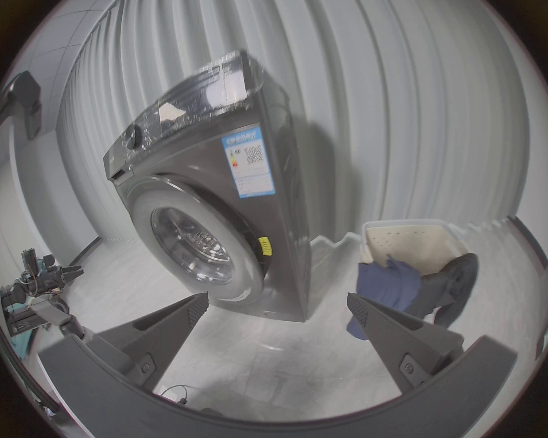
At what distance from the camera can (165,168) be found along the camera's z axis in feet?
0.884

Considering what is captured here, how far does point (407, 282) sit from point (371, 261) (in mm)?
118

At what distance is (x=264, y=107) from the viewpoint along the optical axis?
7.67 inches

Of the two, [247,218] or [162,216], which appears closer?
[247,218]

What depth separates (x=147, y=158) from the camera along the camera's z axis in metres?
0.262

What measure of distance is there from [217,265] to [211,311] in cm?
38.9

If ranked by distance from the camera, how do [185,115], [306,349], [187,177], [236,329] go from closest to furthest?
[185,115], [187,177], [306,349], [236,329]

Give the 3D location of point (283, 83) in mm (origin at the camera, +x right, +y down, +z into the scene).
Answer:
(42, -594, 520)

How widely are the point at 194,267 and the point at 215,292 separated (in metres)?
0.121

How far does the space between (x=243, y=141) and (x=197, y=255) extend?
19.43 inches

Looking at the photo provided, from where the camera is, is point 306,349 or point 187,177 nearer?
point 187,177

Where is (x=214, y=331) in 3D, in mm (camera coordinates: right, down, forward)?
(-290, 547, 595)

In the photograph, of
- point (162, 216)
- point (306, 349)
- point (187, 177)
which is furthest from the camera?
point (306, 349)

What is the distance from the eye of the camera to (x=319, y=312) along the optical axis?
0.595 m

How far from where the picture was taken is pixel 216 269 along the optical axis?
0.504 metres

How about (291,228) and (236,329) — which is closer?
(291,228)

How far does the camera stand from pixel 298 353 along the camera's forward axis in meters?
0.466

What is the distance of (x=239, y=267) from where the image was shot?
33.5cm

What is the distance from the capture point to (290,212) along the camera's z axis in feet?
1.027

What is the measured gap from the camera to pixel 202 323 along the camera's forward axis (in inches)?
25.00

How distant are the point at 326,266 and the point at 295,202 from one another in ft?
1.914

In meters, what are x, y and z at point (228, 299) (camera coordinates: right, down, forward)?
(-0.154, 0.271, 0.462)

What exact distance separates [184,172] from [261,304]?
0.505m
